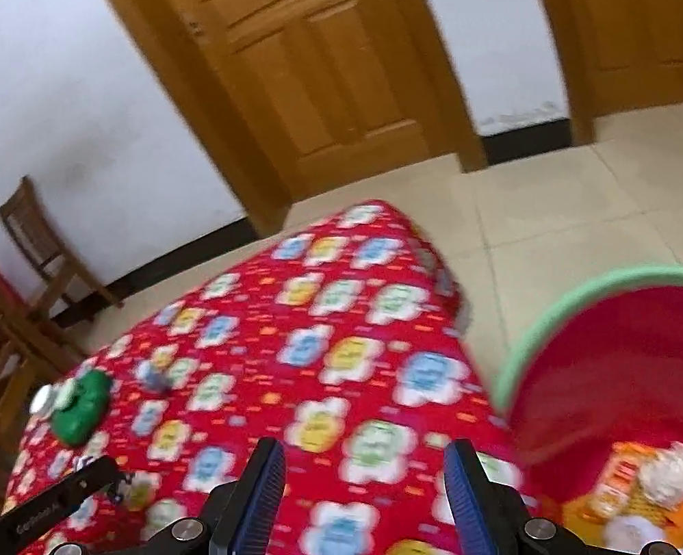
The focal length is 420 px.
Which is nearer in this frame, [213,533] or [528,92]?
[213,533]

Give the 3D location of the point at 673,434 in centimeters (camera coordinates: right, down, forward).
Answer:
(33.1, 14.4, 30.4)

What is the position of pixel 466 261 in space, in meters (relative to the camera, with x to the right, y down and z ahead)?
(0.352, -0.052, 1.165)

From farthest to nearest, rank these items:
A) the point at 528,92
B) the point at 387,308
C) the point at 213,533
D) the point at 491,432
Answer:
1. the point at 528,92
2. the point at 387,308
3. the point at 491,432
4. the point at 213,533

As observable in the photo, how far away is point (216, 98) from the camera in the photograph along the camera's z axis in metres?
1.57

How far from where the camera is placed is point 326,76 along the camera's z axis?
1537 mm

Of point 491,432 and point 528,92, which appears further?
point 528,92

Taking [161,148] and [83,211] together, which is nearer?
[161,148]

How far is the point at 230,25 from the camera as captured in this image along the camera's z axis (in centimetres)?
142.2

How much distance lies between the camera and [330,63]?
150.0cm

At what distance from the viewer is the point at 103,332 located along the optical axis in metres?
1.98

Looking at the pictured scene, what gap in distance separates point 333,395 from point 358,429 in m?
0.03

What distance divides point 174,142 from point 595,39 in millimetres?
1710

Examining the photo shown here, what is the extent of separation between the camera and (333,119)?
165.5 cm

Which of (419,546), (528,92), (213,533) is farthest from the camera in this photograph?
(528,92)

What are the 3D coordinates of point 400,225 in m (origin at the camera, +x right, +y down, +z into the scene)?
(0.054, -0.049, 0.388)

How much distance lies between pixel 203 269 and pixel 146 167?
550 millimetres

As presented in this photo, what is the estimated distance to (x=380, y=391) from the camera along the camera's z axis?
0.24 m

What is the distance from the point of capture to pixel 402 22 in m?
1.34

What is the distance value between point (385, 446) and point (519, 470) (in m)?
0.07

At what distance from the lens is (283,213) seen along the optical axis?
6.160 feet

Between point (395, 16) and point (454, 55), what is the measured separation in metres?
0.30

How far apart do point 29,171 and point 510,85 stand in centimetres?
214.8
